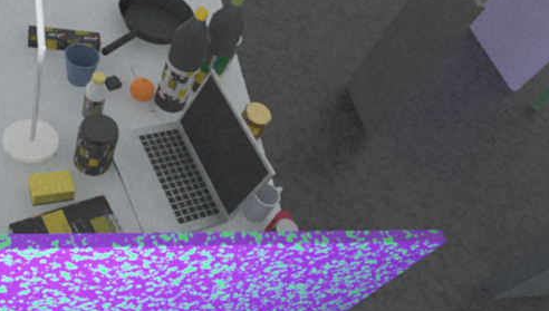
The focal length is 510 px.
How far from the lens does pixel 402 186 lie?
264.2cm

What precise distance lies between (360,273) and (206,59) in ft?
2.379

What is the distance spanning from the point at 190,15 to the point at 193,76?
0.398 metres

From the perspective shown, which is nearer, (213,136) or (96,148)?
(96,148)

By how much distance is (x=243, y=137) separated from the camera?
1.173m

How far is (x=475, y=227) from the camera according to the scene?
267.3 cm

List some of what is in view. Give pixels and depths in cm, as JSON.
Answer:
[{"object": "sponge", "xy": [51, 187], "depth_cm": 105.3}, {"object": "cup", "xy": [82, 59], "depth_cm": 130.7}, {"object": "pan", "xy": [150, 16], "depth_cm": 157.1}, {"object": "laptop", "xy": [192, 165], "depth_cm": 128.0}]

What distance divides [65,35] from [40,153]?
1.277 feet

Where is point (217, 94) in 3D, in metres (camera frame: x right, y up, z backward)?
(-0.139, 0.147, -1.229)

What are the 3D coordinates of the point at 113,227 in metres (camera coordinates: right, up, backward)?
(-0.349, -0.157, -1.076)

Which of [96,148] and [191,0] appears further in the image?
[191,0]

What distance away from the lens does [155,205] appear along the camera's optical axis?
3.831ft

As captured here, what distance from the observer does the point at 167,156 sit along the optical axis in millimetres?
1265

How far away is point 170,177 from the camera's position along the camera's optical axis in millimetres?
1230

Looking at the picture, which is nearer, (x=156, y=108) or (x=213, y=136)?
(x=213, y=136)

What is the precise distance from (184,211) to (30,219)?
0.345 m

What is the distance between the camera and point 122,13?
4.867 feet

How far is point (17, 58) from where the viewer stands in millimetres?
1270
